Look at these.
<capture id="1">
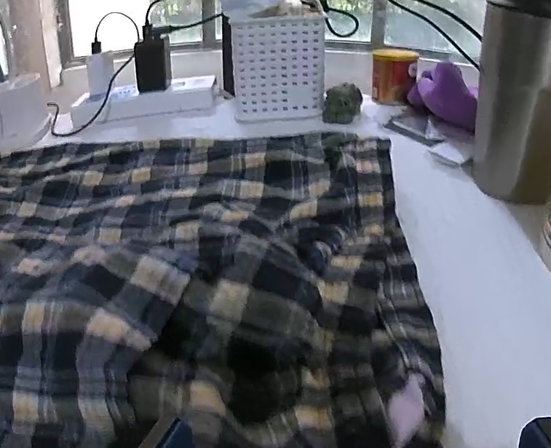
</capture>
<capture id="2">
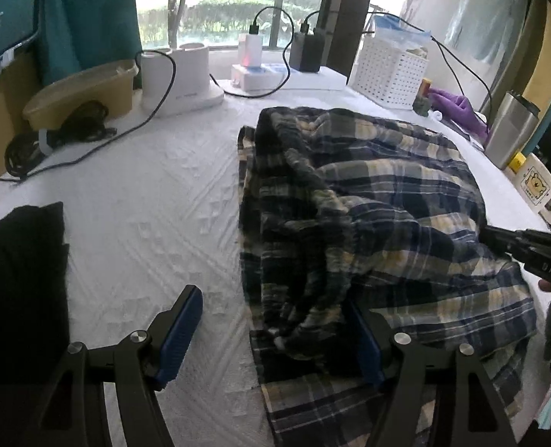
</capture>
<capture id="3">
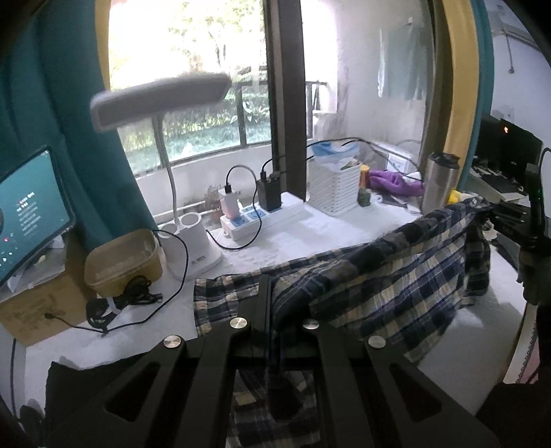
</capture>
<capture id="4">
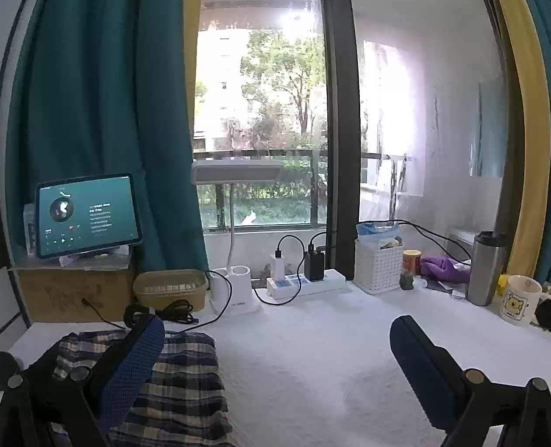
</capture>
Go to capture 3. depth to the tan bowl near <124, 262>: 0.301 m.
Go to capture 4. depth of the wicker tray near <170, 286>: 0.528 m.
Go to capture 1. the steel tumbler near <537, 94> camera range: 0.265 m.
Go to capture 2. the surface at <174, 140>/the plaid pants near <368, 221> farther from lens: The surface at <174, 140>.
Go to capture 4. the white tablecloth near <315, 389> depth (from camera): 0.327 m.
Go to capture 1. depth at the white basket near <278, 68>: 0.449 m.
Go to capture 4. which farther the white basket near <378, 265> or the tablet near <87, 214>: The white basket.
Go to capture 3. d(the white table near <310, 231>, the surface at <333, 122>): 0.327 m.
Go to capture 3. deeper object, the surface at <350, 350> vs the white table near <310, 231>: The white table near <310, 231>.
